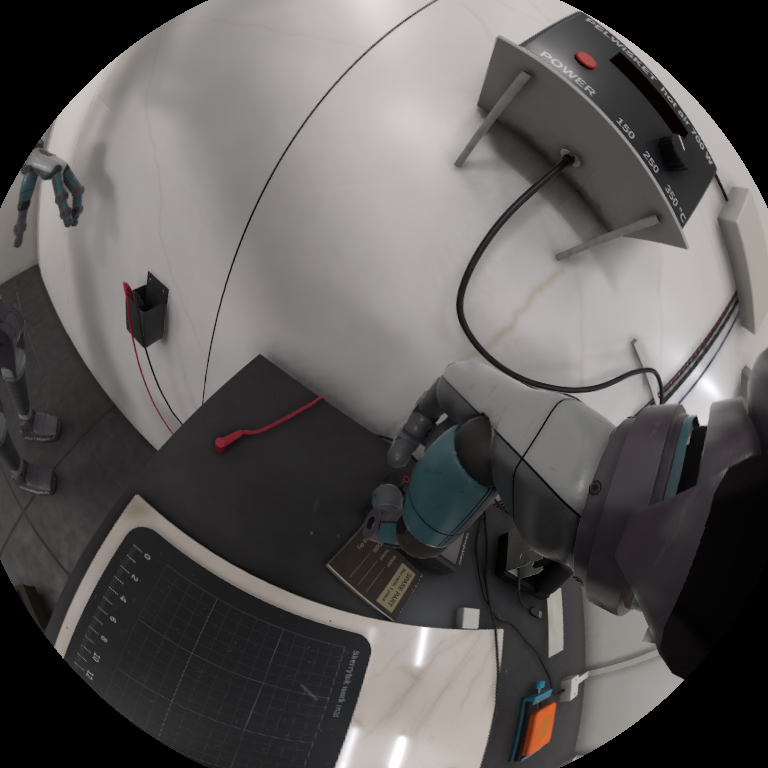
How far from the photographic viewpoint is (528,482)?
2.46 inches

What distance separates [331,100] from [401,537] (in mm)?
346

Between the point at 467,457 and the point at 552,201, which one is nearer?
the point at 467,457

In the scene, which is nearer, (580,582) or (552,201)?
(580,582)

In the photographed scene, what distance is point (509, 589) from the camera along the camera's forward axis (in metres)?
0.248

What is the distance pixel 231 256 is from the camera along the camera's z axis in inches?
9.19

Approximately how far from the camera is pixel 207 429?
0.185 meters

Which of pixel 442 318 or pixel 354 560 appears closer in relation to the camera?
pixel 354 560

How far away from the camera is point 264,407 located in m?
0.239

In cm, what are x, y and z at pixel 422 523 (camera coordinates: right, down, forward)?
(1.7, 6.1, 10.0)

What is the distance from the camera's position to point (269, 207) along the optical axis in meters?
0.198

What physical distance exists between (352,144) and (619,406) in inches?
16.77

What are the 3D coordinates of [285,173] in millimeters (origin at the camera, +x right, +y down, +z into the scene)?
(-97, -206, 176)

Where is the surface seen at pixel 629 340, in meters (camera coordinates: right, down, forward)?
(0.279, -0.049, 0.190)

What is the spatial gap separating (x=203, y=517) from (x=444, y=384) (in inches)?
7.74

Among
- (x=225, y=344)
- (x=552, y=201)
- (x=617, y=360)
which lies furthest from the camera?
(x=225, y=344)

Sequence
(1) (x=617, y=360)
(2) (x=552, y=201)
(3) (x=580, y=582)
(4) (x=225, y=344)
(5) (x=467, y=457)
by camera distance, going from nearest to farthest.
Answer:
1. (3) (x=580, y=582)
2. (5) (x=467, y=457)
3. (2) (x=552, y=201)
4. (1) (x=617, y=360)
5. (4) (x=225, y=344)

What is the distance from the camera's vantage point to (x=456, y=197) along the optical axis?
17.0 cm

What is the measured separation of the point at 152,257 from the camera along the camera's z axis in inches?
9.63

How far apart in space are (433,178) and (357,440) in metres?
0.279

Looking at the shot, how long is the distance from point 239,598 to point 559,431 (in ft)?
0.666

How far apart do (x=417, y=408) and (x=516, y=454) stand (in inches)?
5.28

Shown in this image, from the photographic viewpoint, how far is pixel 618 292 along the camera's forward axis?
0.557 feet
